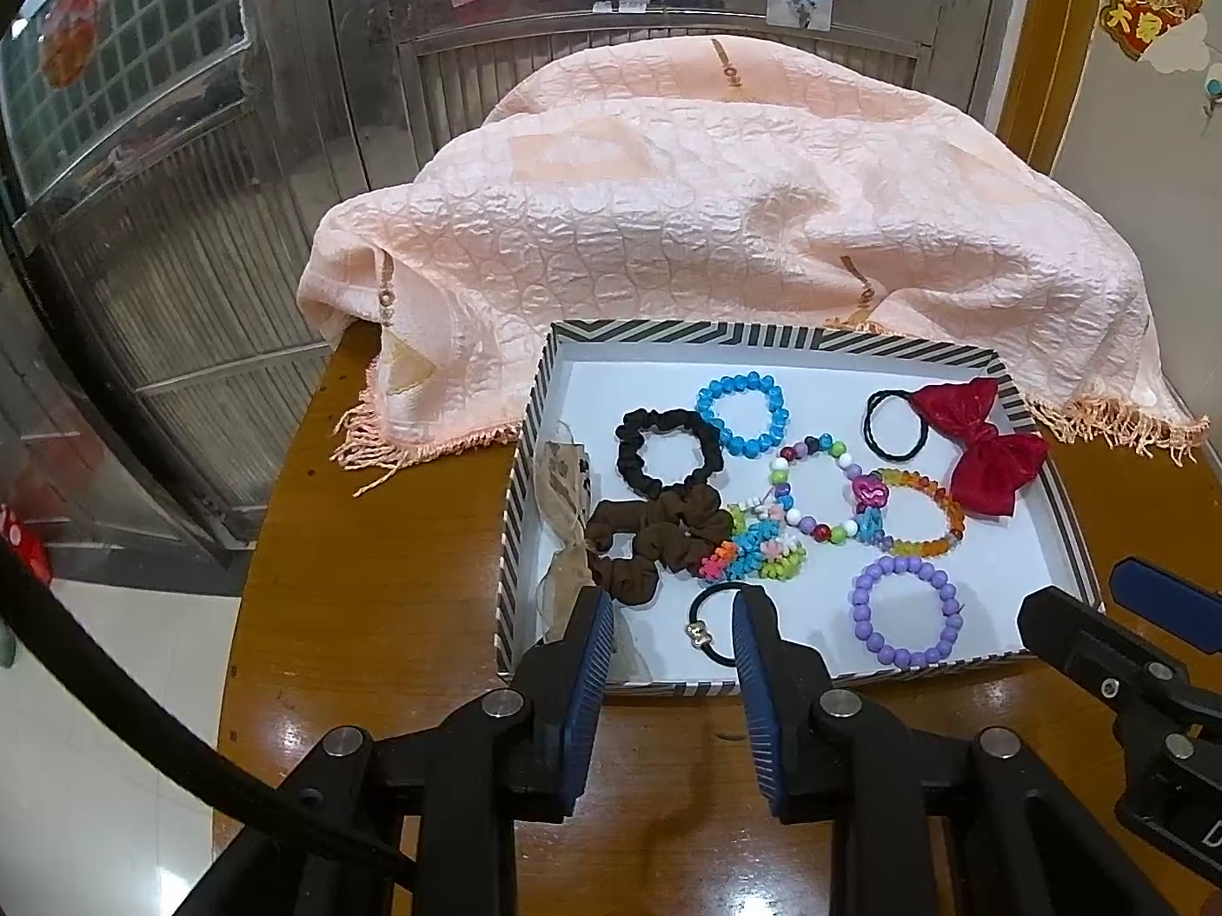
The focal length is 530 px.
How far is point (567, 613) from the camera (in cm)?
22.6
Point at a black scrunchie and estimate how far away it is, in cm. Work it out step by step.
Pixel: (638, 421)
Edges: (618, 456), (721, 451)
Apparent size = √((721 − 618)² + (456 − 451)²) = 103 px
Real size ≈ 5.9 cm
Depth = focal length × real size ÷ apparent size = 530 × 5.9 ÷ 103 = 30.4 cm
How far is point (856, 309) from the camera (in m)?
0.403
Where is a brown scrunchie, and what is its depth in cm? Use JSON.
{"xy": [681, 527], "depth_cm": 27.2}
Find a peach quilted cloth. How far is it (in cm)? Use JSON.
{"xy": [700, 177], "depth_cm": 33.5}
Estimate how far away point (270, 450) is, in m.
0.891
